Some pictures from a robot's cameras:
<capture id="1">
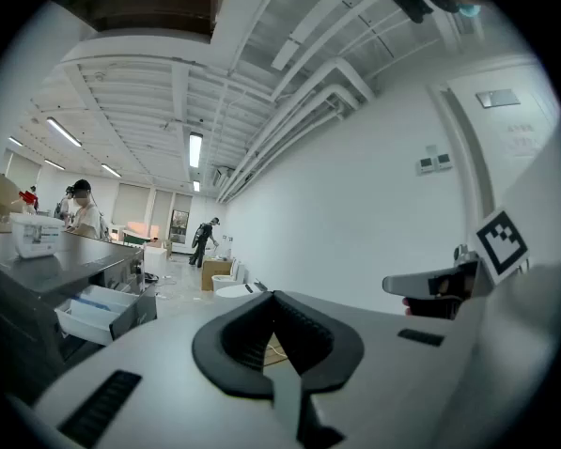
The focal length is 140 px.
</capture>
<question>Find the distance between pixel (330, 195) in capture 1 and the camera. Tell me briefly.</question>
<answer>About 124 centimetres from the camera.</answer>
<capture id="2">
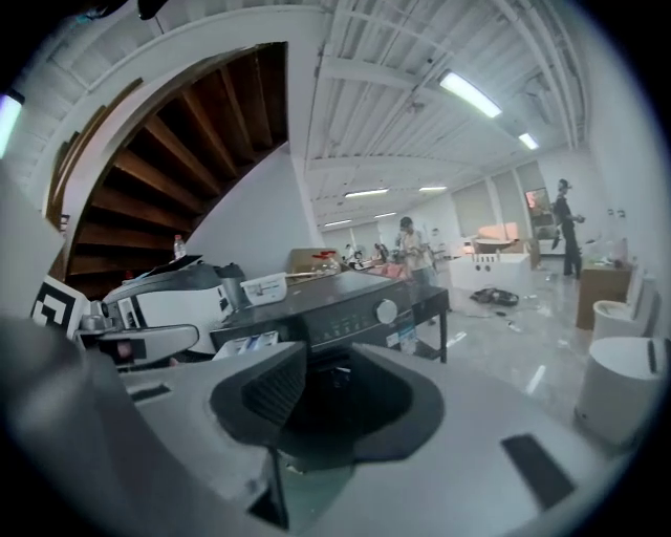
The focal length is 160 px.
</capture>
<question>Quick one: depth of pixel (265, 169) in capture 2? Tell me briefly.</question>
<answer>It's 164 centimetres away.</answer>
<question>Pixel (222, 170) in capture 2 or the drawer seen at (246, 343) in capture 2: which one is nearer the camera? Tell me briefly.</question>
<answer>The drawer seen at (246, 343) in capture 2, I think.</answer>
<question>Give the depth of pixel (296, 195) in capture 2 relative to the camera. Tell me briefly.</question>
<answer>Close to 179 centimetres.</answer>
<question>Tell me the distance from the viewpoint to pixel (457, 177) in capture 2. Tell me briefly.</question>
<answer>I'd estimate 347 centimetres.</answer>
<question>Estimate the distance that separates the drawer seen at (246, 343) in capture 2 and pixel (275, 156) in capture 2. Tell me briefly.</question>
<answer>Around 206 centimetres, point to point.</answer>
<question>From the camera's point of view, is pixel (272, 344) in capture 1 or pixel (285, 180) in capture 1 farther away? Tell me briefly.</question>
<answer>Pixel (285, 180) in capture 1, by depth.</answer>
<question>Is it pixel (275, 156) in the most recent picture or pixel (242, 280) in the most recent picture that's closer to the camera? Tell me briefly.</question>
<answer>That would be pixel (242, 280) in the most recent picture.</answer>
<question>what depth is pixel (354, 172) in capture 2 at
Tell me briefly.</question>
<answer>291 centimetres, roughly.</answer>
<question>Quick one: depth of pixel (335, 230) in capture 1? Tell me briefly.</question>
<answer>It's roughly 113 centimetres from the lens.</answer>
